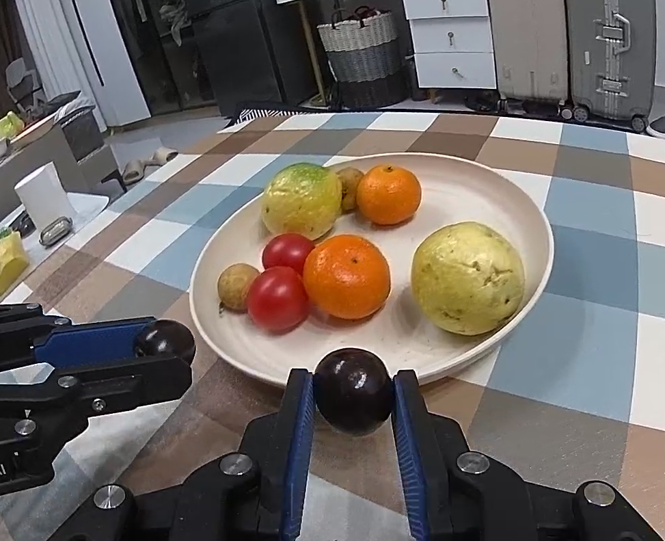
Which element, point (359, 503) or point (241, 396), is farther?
point (241, 396)

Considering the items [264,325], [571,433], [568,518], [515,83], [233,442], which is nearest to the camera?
[568,518]

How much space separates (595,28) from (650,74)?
252mm

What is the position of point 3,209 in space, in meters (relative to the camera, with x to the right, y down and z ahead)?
(-0.903, -0.173, 0.882)

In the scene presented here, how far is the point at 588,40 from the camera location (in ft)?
3.567

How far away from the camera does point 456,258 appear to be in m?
0.144

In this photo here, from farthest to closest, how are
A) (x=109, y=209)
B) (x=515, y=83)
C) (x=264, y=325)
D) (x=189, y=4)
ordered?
(x=189, y=4)
(x=515, y=83)
(x=109, y=209)
(x=264, y=325)

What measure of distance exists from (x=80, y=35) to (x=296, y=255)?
316.1 cm

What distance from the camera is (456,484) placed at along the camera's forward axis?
7.1 centimetres

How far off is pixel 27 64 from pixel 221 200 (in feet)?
11.863

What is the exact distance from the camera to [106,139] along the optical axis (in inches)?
110.14

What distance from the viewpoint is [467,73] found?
4.738 feet

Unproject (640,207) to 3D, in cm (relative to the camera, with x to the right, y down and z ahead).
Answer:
(19.1, -4.1, 20.8)

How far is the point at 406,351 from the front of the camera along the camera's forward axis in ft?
0.567

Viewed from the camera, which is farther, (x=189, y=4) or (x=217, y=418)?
(x=189, y=4)

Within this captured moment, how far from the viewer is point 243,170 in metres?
0.395

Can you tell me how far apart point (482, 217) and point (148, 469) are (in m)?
0.221

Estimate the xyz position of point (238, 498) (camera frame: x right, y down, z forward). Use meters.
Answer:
(-0.019, 0.044, 0.072)

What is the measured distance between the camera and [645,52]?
97.6cm

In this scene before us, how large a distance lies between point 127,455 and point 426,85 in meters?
1.697

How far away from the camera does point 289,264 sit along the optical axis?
0.222m

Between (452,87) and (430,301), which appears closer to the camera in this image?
(430,301)

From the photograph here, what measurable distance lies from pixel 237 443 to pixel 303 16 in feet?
6.315
